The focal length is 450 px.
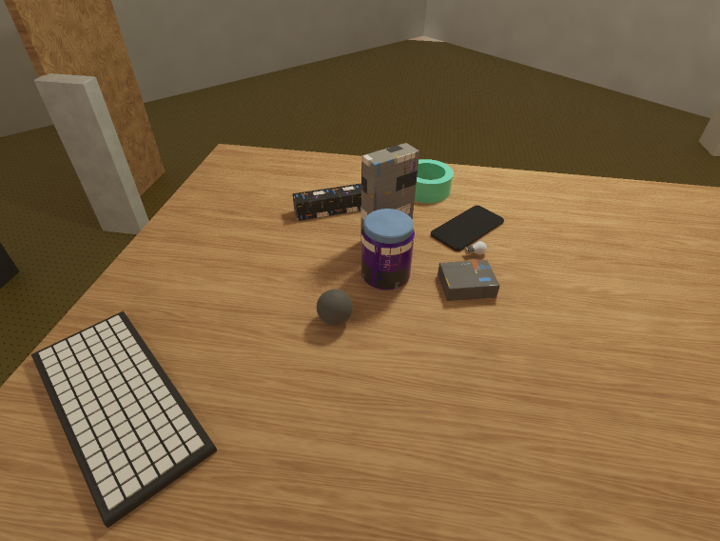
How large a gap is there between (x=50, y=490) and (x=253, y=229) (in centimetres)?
52.7

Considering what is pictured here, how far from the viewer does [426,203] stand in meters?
0.976

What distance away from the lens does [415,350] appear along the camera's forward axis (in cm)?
67.3

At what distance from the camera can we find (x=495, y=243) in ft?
2.857

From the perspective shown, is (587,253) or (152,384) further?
(587,253)

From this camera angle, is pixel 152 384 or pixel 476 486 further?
pixel 152 384

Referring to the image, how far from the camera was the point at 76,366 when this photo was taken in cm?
62.7

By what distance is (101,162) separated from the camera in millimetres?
1867

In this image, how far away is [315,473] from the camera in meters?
0.533

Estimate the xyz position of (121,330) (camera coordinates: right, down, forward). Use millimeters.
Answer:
(-359, 89, 677)

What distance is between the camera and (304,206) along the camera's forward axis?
903mm

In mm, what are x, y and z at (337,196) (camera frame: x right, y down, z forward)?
(-46, -151, 913)

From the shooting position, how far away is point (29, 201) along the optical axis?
2.317m

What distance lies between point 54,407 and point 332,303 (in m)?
0.386

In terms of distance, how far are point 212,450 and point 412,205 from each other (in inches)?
20.88

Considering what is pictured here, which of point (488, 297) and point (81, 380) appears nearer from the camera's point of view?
point (81, 380)

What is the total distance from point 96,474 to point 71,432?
7.6 centimetres

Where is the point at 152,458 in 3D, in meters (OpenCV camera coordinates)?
(-0.244, 0.221, 0.529)

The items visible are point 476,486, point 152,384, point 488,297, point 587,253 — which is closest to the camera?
point 476,486

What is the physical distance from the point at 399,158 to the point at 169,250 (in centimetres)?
46.2

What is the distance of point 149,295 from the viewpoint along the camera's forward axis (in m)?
0.756

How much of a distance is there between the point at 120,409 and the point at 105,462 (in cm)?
6.9

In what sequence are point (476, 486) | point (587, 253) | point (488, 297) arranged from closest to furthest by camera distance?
1. point (476, 486)
2. point (488, 297)
3. point (587, 253)
